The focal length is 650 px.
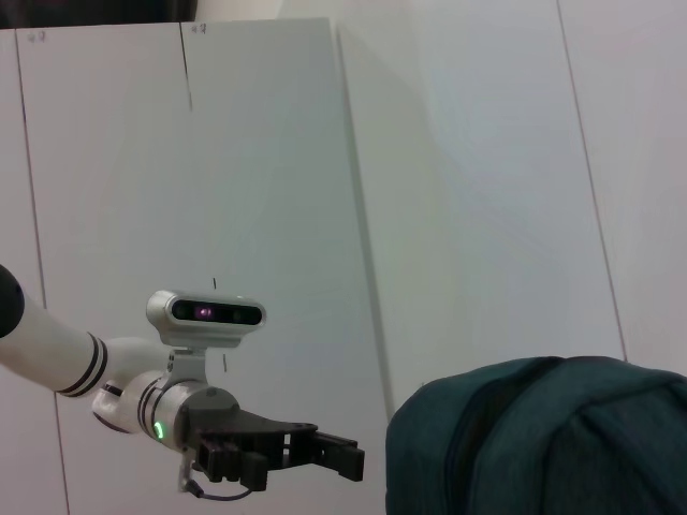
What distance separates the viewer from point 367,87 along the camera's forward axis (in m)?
1.465

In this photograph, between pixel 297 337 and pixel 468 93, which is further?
pixel 297 337

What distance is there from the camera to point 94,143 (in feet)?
5.073

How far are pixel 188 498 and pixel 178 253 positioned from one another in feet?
1.825

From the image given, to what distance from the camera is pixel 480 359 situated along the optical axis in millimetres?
1106

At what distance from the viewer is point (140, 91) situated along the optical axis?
1581 mm

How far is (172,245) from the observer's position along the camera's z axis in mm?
1543

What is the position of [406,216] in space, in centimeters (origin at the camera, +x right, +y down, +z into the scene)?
(11.5, -9.2, 134.2)

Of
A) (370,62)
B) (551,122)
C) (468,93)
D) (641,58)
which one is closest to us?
(641,58)

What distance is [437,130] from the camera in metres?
1.161

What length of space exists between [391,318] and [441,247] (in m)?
0.346

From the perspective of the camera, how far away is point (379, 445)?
155.3 centimetres

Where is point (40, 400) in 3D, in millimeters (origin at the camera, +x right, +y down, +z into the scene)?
(-685, 310, 1447)

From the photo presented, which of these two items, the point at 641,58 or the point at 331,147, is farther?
the point at 331,147

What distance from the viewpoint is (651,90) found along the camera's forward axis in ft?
2.282

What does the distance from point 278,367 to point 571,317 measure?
842 mm

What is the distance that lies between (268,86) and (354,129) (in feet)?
0.825

